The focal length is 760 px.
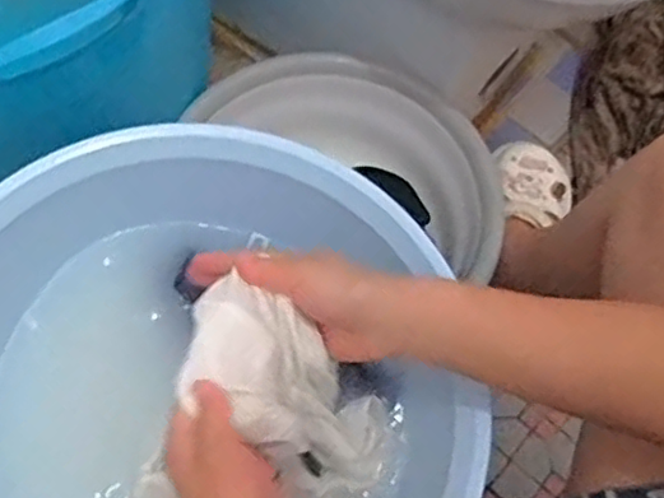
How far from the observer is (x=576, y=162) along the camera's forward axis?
984 millimetres

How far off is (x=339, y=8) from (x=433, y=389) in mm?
512

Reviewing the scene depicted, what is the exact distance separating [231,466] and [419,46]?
634 mm

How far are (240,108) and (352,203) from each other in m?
0.31

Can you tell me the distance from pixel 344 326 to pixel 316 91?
431 mm

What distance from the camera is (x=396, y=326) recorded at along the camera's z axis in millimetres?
453

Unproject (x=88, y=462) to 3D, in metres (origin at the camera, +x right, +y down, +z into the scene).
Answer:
(-0.196, 0.172, 0.586)

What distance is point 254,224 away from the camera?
635 millimetres

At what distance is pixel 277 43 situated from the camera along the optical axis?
0.97 metres

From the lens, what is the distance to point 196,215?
63.1 centimetres

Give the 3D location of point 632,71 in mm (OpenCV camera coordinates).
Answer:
(361, -211, 972)

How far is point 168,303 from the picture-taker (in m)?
0.64

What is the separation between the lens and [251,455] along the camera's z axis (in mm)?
392

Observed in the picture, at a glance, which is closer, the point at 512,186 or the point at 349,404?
the point at 349,404

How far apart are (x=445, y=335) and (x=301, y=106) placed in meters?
0.46

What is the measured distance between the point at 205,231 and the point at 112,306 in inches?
3.95

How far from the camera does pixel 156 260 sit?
0.63m

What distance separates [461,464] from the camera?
1.643 ft

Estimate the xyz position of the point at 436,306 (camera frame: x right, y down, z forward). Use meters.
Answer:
(0.059, 0.034, 0.442)
